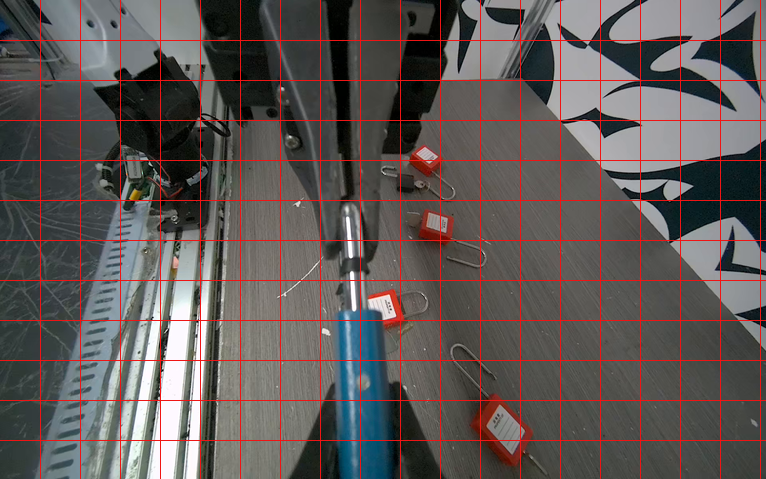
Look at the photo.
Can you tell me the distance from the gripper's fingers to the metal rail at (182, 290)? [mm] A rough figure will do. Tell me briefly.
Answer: About 320 mm from the metal rail at (182, 290).
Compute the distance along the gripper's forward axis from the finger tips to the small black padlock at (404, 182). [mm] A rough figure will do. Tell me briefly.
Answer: The small black padlock at (404, 182) is 381 mm ahead.
